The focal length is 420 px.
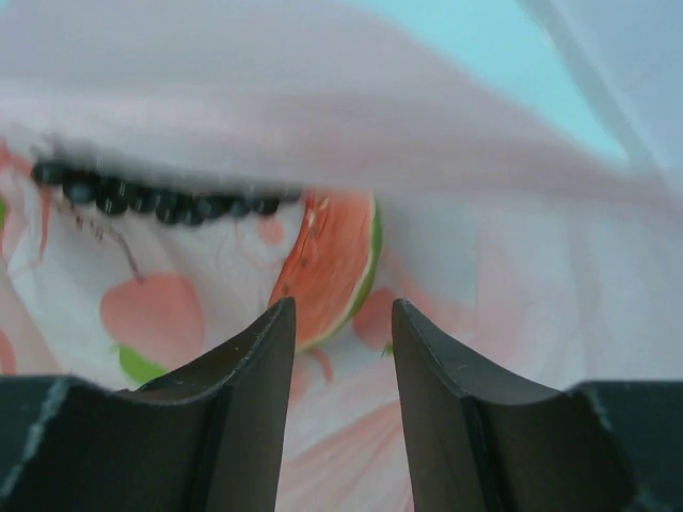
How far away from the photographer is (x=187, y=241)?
0.287 meters

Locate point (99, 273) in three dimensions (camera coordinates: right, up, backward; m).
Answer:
(-0.161, -0.011, -0.279)

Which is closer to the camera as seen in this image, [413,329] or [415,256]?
[413,329]

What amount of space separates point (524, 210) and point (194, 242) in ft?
0.811

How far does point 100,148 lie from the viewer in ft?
0.926

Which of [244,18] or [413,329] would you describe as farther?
[244,18]

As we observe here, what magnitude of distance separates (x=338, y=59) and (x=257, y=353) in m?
0.275

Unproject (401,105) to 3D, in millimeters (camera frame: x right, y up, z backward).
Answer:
(45, 114, -315)

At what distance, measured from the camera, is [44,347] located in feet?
0.892

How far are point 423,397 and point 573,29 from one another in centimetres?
36.1

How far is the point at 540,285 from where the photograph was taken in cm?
32.6

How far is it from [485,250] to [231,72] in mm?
226

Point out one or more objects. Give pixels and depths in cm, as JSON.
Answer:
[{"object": "watermelon slice", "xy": [339, 267], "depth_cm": 27.8}, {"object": "grapes", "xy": [160, 197], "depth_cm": 28.0}]

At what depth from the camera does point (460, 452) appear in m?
0.060

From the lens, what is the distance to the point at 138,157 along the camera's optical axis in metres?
0.284

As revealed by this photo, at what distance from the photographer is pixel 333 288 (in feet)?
0.903

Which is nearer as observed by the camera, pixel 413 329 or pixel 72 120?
pixel 413 329

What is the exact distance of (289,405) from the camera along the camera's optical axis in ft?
0.967
